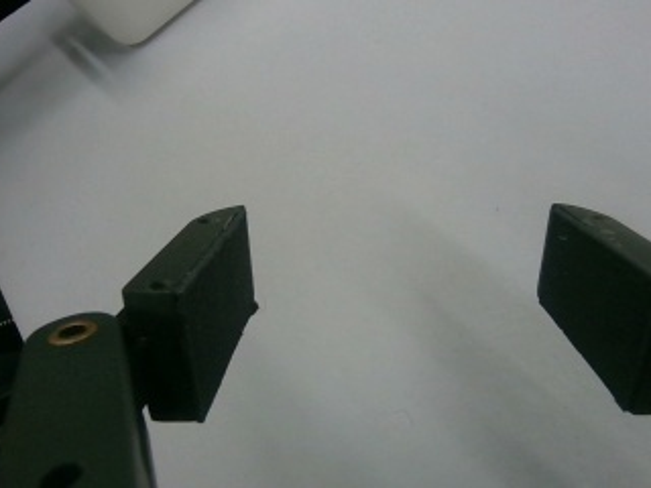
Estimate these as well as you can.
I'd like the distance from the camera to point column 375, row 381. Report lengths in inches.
6

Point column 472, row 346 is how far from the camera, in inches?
6

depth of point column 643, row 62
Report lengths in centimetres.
18

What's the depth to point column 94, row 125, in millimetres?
319

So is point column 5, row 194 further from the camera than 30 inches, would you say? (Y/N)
N

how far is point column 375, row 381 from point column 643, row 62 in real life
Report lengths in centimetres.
18

